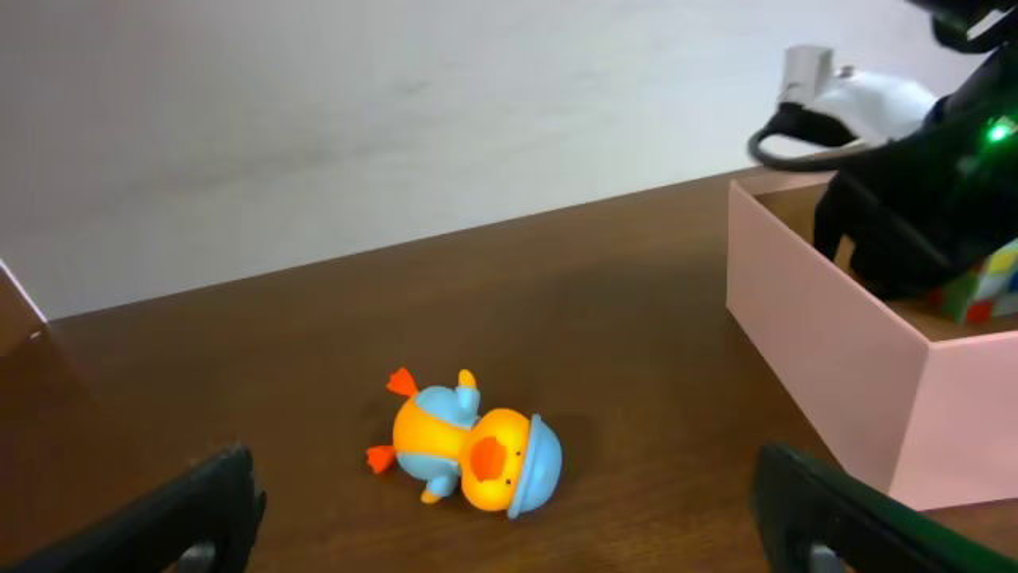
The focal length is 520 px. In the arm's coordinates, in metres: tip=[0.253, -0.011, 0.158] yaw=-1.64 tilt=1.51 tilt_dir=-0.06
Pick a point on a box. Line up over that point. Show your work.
Box: pixel (899, 381)
Where the gripper would land: below the image
Gap right in the image ≈ 0.140 m
Gap up in the image ≈ 0.090 m
Image right, in the arm's axes = (cos(yaw), sin(yaw)) = (cos(-1.64), sin(-1.64)) = (-0.069, -0.998)
Image up, in the arm's axes = (-sin(yaw), cos(yaw)) = (0.998, -0.069)
Move = gap right × image right + gap up × image up = 0.140 × (-0.069, -0.998) + 0.090 × (0.998, -0.069) = (0.080, -0.146) m
Goal = tip + move = (0.253, -0.011) + (0.080, -0.146) = (0.333, -0.157) m
Distance to move = √(0.080² + (-0.146)²) = 0.166 m
Lined up before the move (within 0.02 m)? 0.166 ≥ 0.02, so no
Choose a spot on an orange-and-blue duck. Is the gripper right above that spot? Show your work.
Orange-and-blue duck: pixel (493, 452)
Where the gripper would land: below the image
Gap right in the image ≈ -0.033 m
Gap up in the image ≈ 0.125 m
Image right, in the arm's axes = (cos(yaw), sin(yaw)) = (cos(-1.64), sin(-1.64)) = (-0.069, -0.998)
Image up, in the arm's axes = (-sin(yaw), cos(yaw)) = (0.998, -0.069)
Move = gap right × image right + gap up × image up = -0.033 × (-0.069, -0.998) + 0.125 × (0.998, -0.069) = (0.127, 0.024) m
Goal = tip + move = (0.253, -0.011) + (0.127, 0.024) = (0.380, 0.013) m
Distance to move = √(0.127² + 0.024²) = 0.129 m
Lined up (within 0.02 m)? 0.129 ≥ 0.02, so no
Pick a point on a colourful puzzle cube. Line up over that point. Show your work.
Colourful puzzle cube: pixel (977, 296)
Where the gripper would land: below the image
Gap right in the image ≈ 0.243 m
Gap up in the image ≈ 0.179 m
Image right, in the arm's axes = (cos(yaw), sin(yaw)) = (cos(-1.64), sin(-1.64)) = (-0.069, -0.998)
Image up, in the arm's axes = (-sin(yaw), cos(yaw)) = (0.998, -0.069)
Move = gap right × image right + gap up × image up = 0.243 × (-0.069, -0.998) + 0.179 × (0.998, -0.069) = (0.162, -0.255) m
Goal = tip + move = (0.253, -0.011) + (0.162, -0.255) = (0.415, -0.266) m
Distance to move = √(0.162² + (-0.255)²) = 0.302 m
Lined up before the move (within 0.02 m)? 0.302 ≥ 0.02, so no
